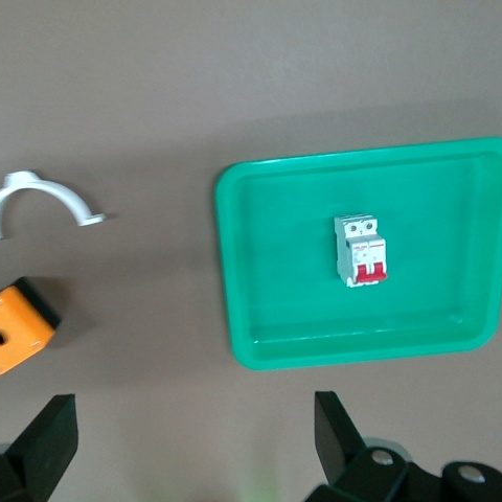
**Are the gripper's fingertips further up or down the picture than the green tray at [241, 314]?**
Down

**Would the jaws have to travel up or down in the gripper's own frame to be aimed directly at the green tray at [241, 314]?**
Down

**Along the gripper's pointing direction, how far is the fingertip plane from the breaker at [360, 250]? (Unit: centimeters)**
26.7 cm

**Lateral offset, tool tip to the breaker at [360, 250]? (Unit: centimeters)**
Right by 15.9 cm

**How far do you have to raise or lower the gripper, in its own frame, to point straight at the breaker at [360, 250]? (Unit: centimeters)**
Up by 3.1 cm

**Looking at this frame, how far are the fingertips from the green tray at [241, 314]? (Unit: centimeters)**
33.4 cm

